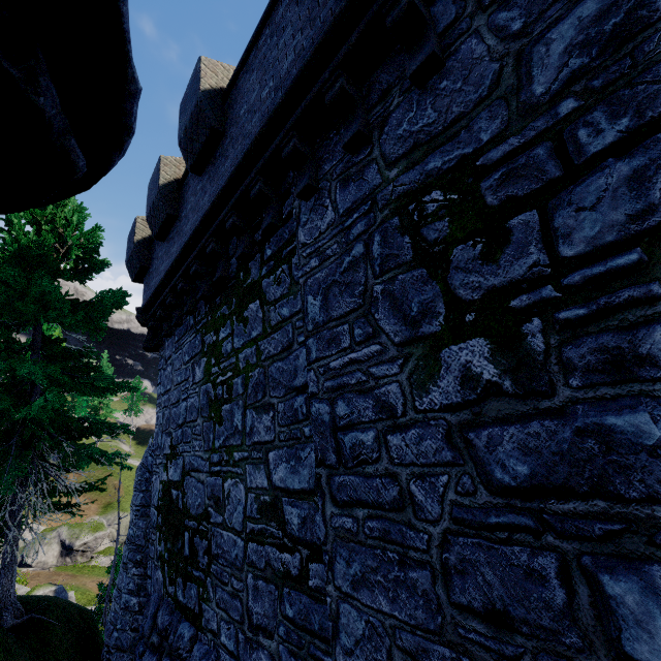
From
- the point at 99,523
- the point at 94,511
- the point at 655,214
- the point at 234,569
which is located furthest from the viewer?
the point at 94,511

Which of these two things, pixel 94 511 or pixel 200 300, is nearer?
pixel 200 300

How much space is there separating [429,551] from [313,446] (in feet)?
5.64

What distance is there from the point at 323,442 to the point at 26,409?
7.74 meters

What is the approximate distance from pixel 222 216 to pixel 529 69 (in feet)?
16.9

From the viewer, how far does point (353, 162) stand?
4.11 m

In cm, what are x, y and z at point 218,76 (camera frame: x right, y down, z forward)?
(-232, -524, 684)

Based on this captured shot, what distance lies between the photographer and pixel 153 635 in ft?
23.1

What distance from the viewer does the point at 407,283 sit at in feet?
10.7

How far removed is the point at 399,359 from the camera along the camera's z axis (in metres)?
3.22

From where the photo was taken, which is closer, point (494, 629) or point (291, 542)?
point (494, 629)

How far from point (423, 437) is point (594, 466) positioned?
1.20 meters

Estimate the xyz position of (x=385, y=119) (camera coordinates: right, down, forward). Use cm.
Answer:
(63, -240, 376)

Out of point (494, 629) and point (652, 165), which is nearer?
point (652, 165)

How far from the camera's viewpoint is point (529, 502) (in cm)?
224

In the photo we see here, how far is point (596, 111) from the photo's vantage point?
221cm

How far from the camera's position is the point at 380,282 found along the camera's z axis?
11.6 ft

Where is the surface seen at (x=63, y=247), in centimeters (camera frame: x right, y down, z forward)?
(-822, -256, 1018)

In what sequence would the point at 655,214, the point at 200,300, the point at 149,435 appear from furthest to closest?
the point at 149,435 > the point at 200,300 > the point at 655,214

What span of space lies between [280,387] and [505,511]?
3.18 meters

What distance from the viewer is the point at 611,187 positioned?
2092mm

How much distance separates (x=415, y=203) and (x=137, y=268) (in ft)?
34.1

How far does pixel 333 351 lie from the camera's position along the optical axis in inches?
157
